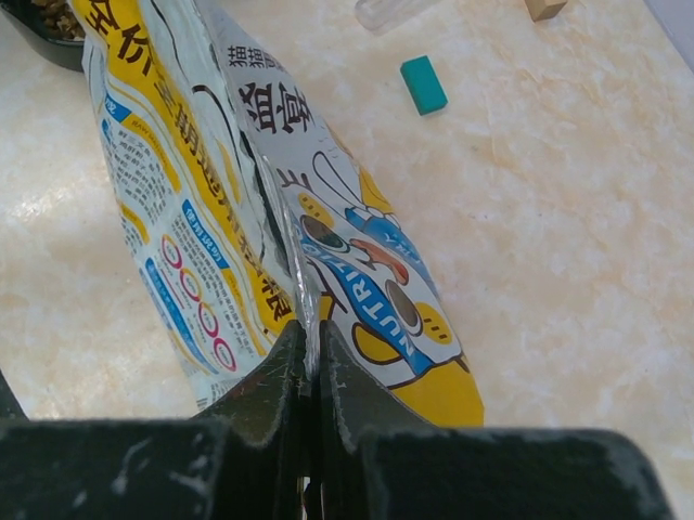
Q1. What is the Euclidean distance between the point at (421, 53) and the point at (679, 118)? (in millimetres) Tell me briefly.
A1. Around 280 millimeters, point to point.

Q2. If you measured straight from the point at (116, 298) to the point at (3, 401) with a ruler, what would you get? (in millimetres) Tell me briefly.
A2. Best guess: 113 millimeters.

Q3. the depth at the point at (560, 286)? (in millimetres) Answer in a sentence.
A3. The point at (560, 286) sits about 438 millimeters away.

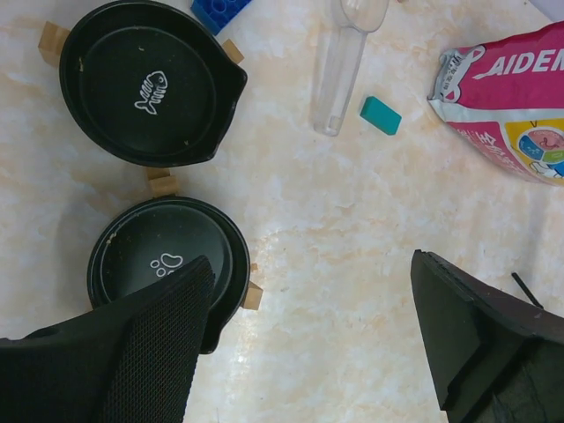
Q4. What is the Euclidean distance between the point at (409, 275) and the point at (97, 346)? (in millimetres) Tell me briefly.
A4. Around 477 millimeters, point to point.

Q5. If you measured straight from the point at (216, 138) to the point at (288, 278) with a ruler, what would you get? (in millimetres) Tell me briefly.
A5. Best guess: 178 millimeters.

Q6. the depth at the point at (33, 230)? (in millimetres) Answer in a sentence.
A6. The point at (33, 230) sits about 327 millimeters away.

